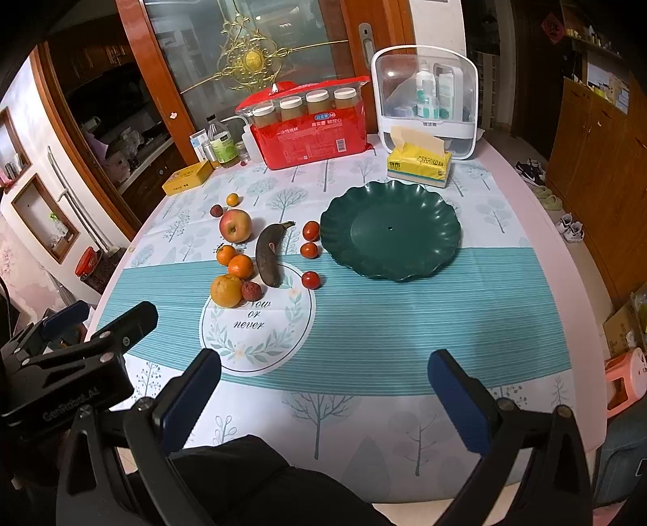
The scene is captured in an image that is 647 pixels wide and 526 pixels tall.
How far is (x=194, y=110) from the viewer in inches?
25.88

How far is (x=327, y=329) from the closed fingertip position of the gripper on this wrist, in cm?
21.1

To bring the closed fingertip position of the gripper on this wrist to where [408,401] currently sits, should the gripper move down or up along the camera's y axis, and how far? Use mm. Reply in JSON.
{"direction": "down", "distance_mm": 112}

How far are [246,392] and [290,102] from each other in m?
0.602

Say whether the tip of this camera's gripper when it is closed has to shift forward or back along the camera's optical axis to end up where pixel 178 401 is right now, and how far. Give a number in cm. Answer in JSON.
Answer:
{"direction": "back", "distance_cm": 5.9}

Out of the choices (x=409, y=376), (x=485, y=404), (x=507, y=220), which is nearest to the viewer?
(x=485, y=404)

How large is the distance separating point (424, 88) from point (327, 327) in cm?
58.6

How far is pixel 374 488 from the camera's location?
0.665 feet

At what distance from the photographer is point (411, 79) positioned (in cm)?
42.1

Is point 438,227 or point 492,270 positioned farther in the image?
point 438,227

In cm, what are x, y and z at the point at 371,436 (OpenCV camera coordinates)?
(5.4, 18.5, 24.3)

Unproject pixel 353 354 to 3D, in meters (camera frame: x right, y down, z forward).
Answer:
(0.038, 0.099, 0.309)

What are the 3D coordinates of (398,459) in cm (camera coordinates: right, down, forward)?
(8.5, 20.8, 21.9)

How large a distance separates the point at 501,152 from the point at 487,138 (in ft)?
1.325

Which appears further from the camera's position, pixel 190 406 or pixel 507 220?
pixel 507 220

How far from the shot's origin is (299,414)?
27.5cm

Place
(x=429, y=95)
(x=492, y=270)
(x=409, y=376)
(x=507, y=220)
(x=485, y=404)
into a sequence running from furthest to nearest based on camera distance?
1. (x=429, y=95)
2. (x=507, y=220)
3. (x=492, y=270)
4. (x=409, y=376)
5. (x=485, y=404)

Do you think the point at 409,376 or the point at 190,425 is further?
the point at 409,376

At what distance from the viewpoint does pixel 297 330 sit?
1.133 feet

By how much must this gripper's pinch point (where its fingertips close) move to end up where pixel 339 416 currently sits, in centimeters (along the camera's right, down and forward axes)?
(1.7, 12.9, 13.6)

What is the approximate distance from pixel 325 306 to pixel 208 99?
2.745 ft

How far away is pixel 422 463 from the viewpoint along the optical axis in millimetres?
209

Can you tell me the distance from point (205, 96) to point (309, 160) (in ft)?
1.624

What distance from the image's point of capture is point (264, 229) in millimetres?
451

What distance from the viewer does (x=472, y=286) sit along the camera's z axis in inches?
12.79

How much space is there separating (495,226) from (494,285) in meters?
0.142

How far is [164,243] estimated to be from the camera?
1.848 ft
